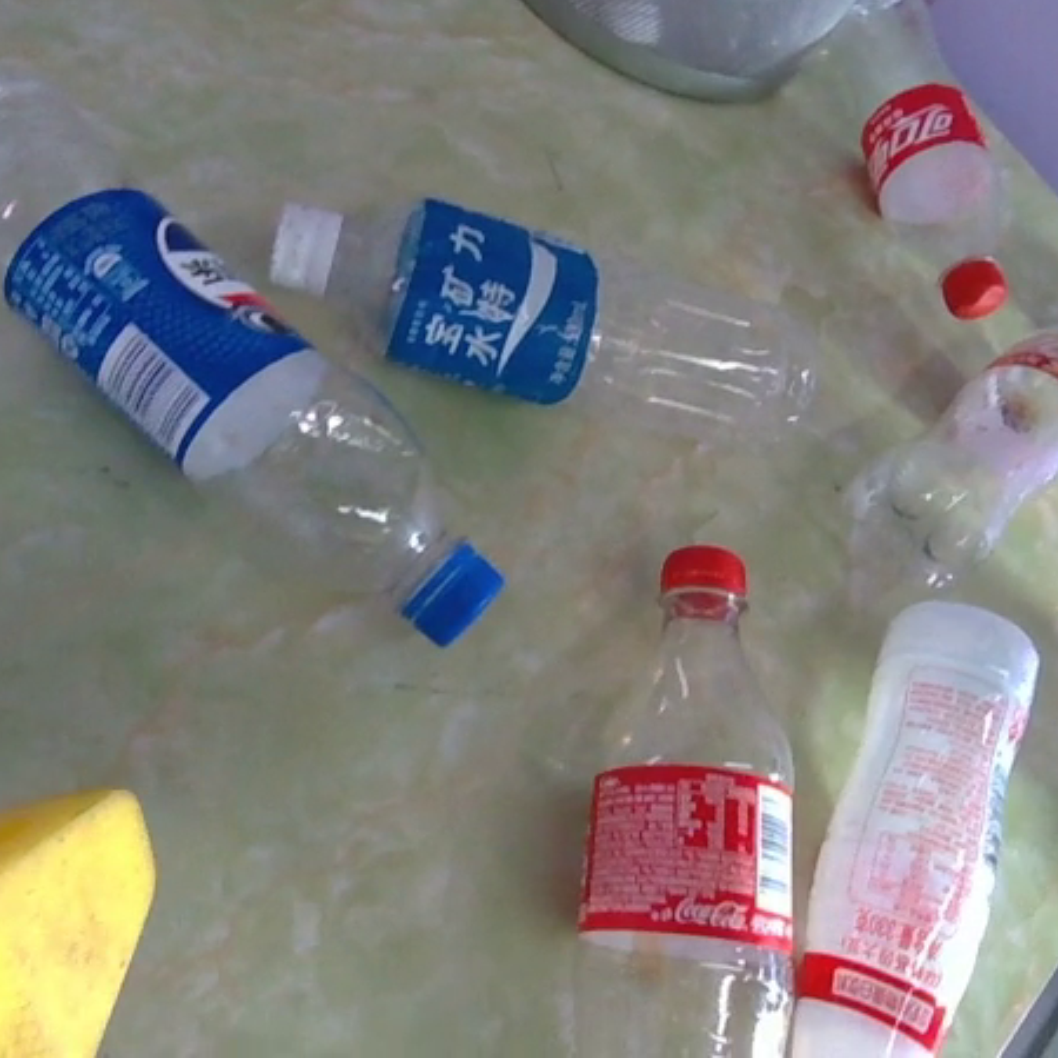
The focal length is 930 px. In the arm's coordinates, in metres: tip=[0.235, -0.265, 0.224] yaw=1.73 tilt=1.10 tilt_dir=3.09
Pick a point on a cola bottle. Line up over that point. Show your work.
Cola bottle: pixel (690, 835)
Going straight down, the gripper lands at: (328, 947)
Offset right in the image ≈ 0.085 m
Offset up in the image ≈ 0.028 m
Image right, in the arm's axes = (cos(yaw), sin(yaw)) = (cos(1.73), sin(1.73)) = (-0.159, 0.987)
Image up, in the arm's axes = (-sin(yaw), cos(yaw)) = (-0.987, -0.159)
Move = offset right × image right + offset up × image up = 0.085 × (-0.159, 0.987) + 0.028 × (-0.987, -0.159) = (-0.041, 0.079) m
New position = tip + move = (0.235, -0.265) + (-0.041, 0.079) = (0.194, -0.186) m
Length of the move = √((-0.041)² + 0.079²) = 0.089 m
Lined up to begin with (within 0.02 m)? 0.089 ≥ 0.02, so no
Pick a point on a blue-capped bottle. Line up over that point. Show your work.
Blue-capped bottle: pixel (196, 377)
Going straight down, the gripper lands at: (328, 947)
Offset right in the image ≈ -0.070 m
Offset up in the image ≈ 0.141 m
Image right, in the arm's axes = (cos(yaw), sin(yaw)) = (cos(1.73), sin(1.73)) = (-0.159, 0.987)
Image up, in the arm's axes = (-sin(yaw), cos(yaw)) = (-0.987, -0.159)
Move = offset right × image right + offset up × image up = -0.070 × (-0.159, 0.987) + 0.141 × (-0.987, -0.159) = (-0.128, -0.092) m
New position = tip + move = (0.235, -0.265) + (-0.128, -0.092) = (0.107, -0.357) m
Length of the move = √((-0.128)² + (-0.092)²) = 0.158 m
Lined up to begin with (within 0.02 m)? 0.158 ≥ 0.02, so no
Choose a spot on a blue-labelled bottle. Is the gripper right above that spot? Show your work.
Blue-labelled bottle: pixel (501, 306)
Going straight down, the gripper lands at: (328, 947)
Offset right in the image ≈ 0.018 m
Offset up in the image ≈ 0.199 m
Image right, in the arm's axes = (cos(yaw), sin(yaw)) = (cos(1.73), sin(1.73)) = (-0.159, 0.987)
Image up, in the arm's axes = (-sin(yaw), cos(yaw)) = (-0.987, -0.159)
Move = offset right × image right + offset up × image up = 0.018 × (-0.159, 0.987) + 0.199 × (-0.987, -0.159) = (-0.199, -0.014) m
New position = tip + move = (0.235, -0.265) + (-0.199, -0.014) = (0.036, -0.279) m
Length of the move = √((-0.199)² + (-0.014)²) = 0.199 m
Lined up (within 0.02 m)? 0.199 ≥ 0.02, so no
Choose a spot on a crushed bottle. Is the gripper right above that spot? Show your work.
Crushed bottle: pixel (995, 436)
Going straight down, the gripper lands at: (328, 947)
Offset right in the image ≈ 0.250 m
Offset up in the image ≈ 0.216 m
Image right, in the arm's axes = (cos(yaw), sin(yaw)) = (cos(1.73), sin(1.73)) = (-0.159, 0.987)
Image up, in the arm's axes = (-sin(yaw), cos(yaw)) = (-0.987, -0.159)
Move = offset right × image right + offset up × image up = 0.250 × (-0.159, 0.987) + 0.216 × (-0.987, -0.159) = (-0.253, 0.212) m
New position = tip + move = (0.235, -0.265) + (-0.253, 0.212) = (-0.018, -0.053) m
Length of the move = √((-0.253)² + 0.212²) = 0.330 m
Lined up (within 0.02 m)? 0.330 ≥ 0.02, so no
